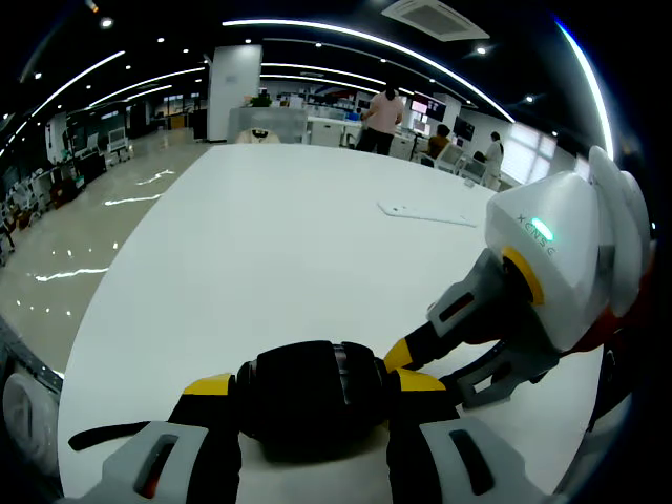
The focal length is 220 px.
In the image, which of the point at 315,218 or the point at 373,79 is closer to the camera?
the point at 315,218

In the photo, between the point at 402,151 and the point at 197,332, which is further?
the point at 402,151

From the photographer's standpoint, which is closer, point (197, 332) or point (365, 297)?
point (197, 332)

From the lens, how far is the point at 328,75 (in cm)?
458.7

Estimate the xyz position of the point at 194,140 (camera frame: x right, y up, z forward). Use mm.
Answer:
(-2990, 2928, 3971)

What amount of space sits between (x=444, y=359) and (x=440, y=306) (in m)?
0.09

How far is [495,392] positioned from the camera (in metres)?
0.08

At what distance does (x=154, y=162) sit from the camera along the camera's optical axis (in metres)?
2.79

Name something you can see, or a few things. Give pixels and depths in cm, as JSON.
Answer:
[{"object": "black tape measure", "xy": [310, 404], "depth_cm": 7.3}, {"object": "table", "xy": [284, 242], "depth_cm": 29.0}]

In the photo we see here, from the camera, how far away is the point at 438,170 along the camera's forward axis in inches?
37.04

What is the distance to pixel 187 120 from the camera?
406.2 cm

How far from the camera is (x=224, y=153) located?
1.988 feet

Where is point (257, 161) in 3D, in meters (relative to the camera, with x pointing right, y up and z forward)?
(-0.183, 0.294, 0.560)

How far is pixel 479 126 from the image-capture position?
436.1 cm

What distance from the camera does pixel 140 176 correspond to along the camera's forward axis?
2.33 m

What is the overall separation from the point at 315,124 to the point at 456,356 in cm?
349.9

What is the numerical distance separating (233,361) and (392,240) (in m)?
0.28

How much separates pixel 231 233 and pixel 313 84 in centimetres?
676.1
